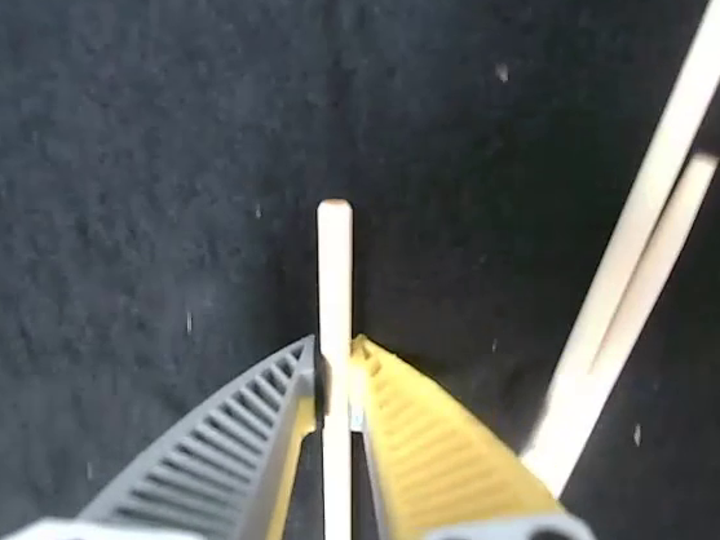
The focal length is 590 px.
> Say whether the surface at x=707, y=357 is located less than 15 cm from the camera that shot this.
[a] Yes
[b] No
a
> Give the depth of the surface at x=23, y=314 relative to the camera.
[a] 15.5 cm
[b] 7.0 cm
[c] 4.7 cm
[d] 10.4 cm
d
> So is the surface at x=593, y=370 further from the camera than 5.2 cm, would you say?
[a] Yes
[b] No
a
> In terms of distance from the camera, by what margin does the surface at x=663, y=372 exceed the surface at x=347, y=17?
[a] 3.0 cm
[b] 1.4 cm
a
